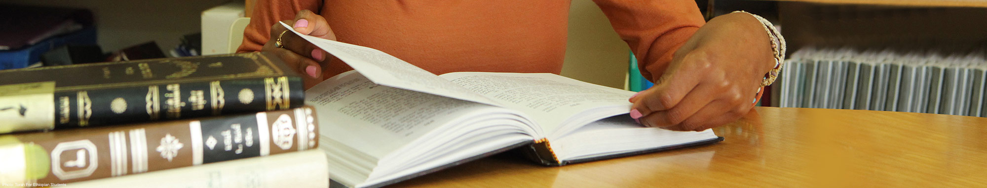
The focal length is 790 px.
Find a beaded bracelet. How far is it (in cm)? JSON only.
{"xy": [774, 48], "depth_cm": 66.9}
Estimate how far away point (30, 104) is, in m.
0.38
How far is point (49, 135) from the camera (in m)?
0.38
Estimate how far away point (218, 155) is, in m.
0.40
